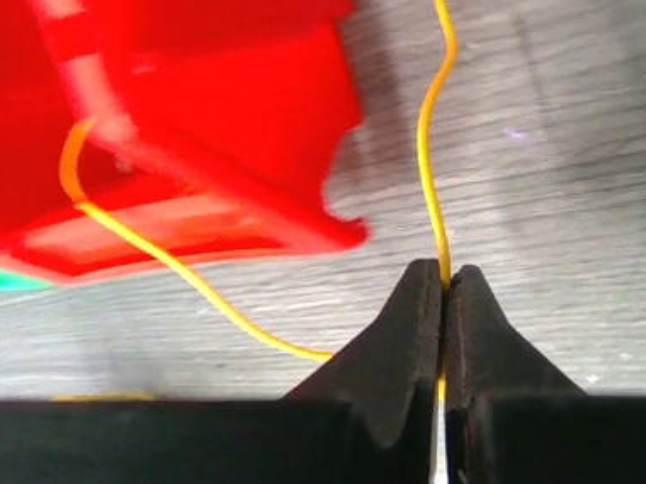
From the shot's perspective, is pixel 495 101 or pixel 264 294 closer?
pixel 495 101

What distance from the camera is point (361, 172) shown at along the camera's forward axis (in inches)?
7.84

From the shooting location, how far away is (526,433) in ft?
0.106

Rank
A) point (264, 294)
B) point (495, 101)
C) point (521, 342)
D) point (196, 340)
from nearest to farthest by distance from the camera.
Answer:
point (521, 342), point (495, 101), point (264, 294), point (196, 340)

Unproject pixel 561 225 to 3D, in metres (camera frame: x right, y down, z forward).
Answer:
(0.056, -0.004, 0.167)

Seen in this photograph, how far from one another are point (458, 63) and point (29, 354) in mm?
255

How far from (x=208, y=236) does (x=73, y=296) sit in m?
0.143

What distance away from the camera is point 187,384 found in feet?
0.934

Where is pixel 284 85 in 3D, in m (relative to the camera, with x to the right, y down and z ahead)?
(-0.008, -0.034, 0.161)

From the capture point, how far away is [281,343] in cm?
24.4

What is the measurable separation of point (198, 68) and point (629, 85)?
0.087m

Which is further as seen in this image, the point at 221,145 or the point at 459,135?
the point at 459,135

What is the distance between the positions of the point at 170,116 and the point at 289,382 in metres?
0.136

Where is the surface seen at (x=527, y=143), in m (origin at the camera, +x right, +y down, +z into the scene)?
(0.048, -0.023, 0.165)

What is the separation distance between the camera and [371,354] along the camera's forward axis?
96 mm

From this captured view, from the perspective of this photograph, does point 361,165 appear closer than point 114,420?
No

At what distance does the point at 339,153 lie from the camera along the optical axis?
20.1cm

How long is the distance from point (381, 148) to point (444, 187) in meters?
0.020

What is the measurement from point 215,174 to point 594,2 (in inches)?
3.32

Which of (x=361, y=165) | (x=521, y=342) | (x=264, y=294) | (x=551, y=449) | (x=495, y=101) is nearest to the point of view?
(x=551, y=449)

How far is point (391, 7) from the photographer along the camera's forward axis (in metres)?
0.175

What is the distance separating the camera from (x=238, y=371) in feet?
0.866

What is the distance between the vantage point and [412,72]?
178 mm
